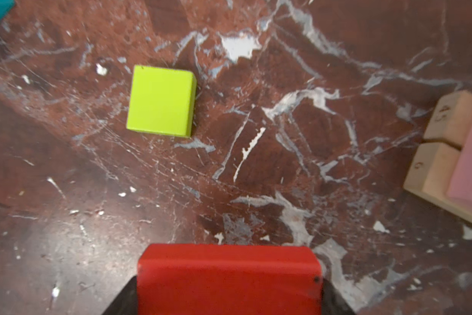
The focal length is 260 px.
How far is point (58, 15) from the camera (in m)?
0.146
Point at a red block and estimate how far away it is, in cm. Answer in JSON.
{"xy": [223, 299], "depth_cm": 8.4}
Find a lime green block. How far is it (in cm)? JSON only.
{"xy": [164, 88], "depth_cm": 12.9}
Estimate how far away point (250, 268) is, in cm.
8.5
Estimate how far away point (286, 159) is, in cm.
14.1
